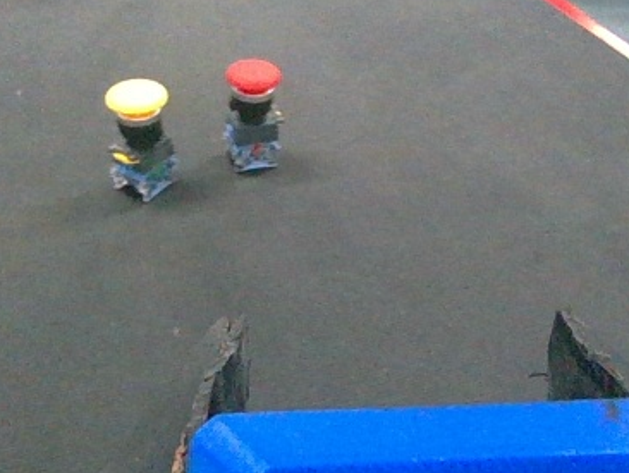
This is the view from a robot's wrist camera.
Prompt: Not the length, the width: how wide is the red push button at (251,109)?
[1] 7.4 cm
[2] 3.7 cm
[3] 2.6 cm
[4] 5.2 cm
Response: [2]

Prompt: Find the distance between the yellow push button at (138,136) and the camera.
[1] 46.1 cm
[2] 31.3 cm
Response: [1]

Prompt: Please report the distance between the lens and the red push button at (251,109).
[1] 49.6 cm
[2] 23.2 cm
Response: [1]

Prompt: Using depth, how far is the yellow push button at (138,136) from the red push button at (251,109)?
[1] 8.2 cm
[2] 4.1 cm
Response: [1]

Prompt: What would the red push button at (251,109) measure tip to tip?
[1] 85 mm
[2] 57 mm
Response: [1]

